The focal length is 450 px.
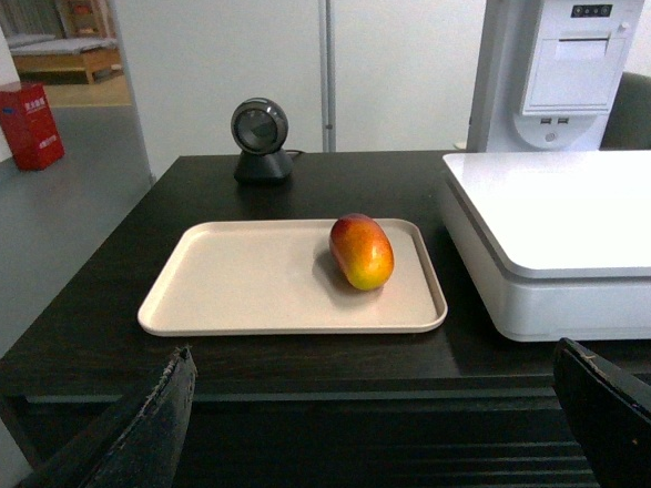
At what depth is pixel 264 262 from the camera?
528 mm

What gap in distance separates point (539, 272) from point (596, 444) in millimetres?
295

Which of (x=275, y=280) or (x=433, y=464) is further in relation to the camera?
(x=275, y=280)

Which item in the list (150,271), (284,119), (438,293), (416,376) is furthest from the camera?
(284,119)

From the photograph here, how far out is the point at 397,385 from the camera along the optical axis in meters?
0.369

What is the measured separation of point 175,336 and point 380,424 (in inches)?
8.11

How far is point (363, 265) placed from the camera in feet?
1.454

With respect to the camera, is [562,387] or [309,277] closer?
[562,387]

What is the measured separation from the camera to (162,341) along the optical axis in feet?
1.379

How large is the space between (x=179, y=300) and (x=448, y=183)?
1.108 ft

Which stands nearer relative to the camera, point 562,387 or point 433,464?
point 562,387

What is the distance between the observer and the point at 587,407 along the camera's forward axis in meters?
0.080

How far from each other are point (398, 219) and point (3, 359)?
1.540 ft

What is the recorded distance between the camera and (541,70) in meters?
0.575

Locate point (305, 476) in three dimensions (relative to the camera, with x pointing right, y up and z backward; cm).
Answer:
(-1.8, -21.3, -40.3)

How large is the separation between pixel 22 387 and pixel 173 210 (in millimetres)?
338

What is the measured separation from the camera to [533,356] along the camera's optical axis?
0.382 meters

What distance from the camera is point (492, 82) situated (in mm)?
634

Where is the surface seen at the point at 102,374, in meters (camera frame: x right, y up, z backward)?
(-0.194, -0.114, -0.387)

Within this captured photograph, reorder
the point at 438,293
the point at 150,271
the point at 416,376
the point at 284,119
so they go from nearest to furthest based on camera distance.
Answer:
the point at 416,376
the point at 438,293
the point at 150,271
the point at 284,119

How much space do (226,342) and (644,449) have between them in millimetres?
381

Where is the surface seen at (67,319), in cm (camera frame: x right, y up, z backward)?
(-26.2, -7.7, -45.3)

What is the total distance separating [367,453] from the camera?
1.276 feet
